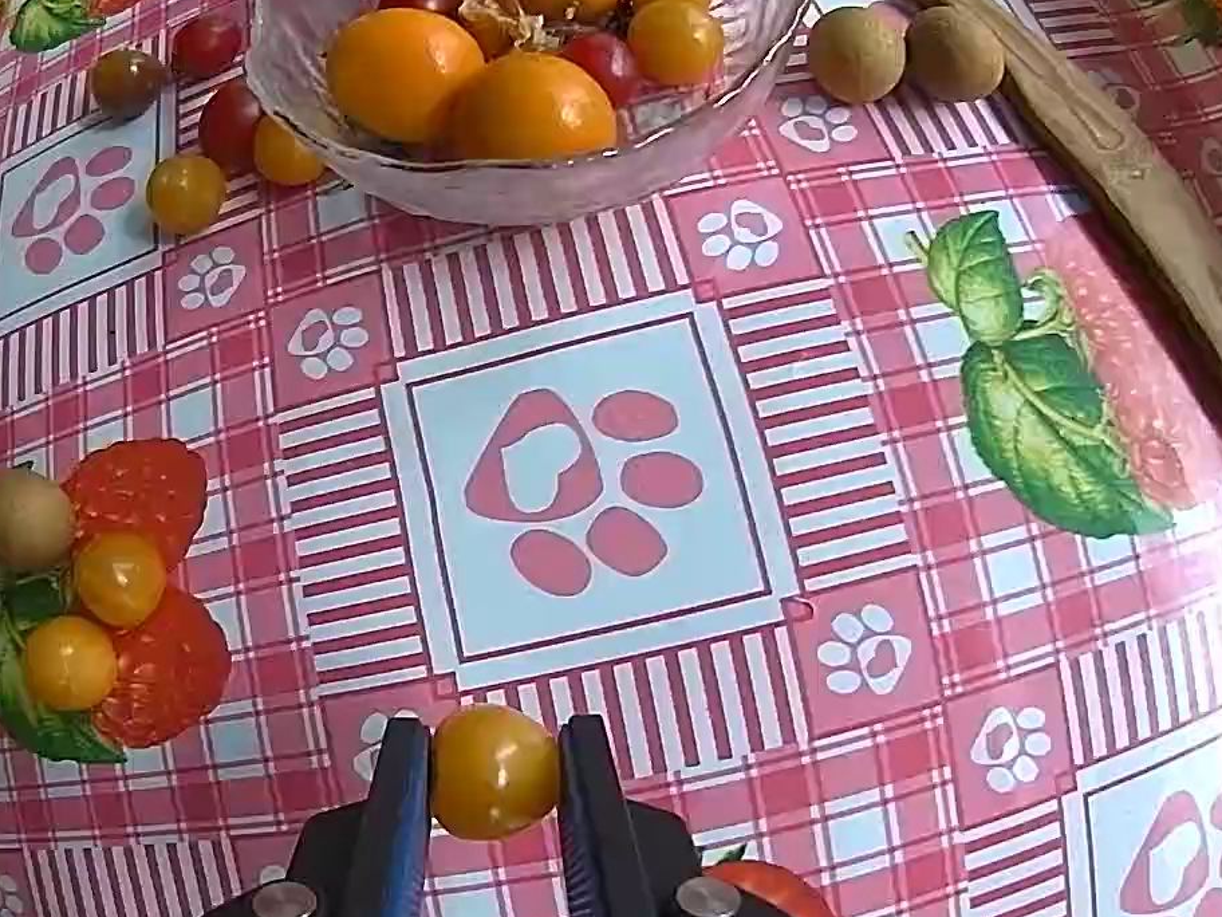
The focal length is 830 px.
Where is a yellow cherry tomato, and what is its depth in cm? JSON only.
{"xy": [495, 771], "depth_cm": 11.3}
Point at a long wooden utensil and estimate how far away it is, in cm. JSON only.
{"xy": [1045, 91], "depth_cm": 15.2}
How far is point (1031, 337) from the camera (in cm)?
15.3
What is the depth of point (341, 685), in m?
0.17
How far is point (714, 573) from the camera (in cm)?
16.1
